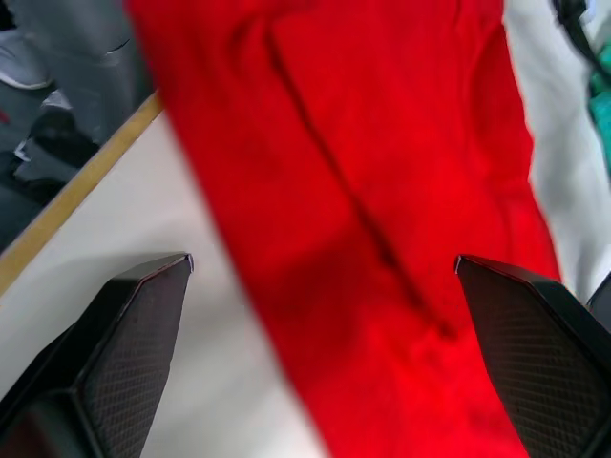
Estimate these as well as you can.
> Estimate depth: point (x=586, y=325). Tell me briefly.
Roughly 6.3 cm from the viewpoint.
> Would point (x=345, y=90) be more than 8 cm from the camera in this shot? Return a boolean.
True
> Tell me whether point (x=422, y=421) is closer to the camera than point (x=39, y=229). Return a boolean.
False
> Report the depth value at point (x=244, y=257). Tell me briefly.
About 11.1 cm.
> how far between point (x=345, y=237) and point (x=39, y=229)
Answer in a sentence.
The distance is about 8.5 cm.
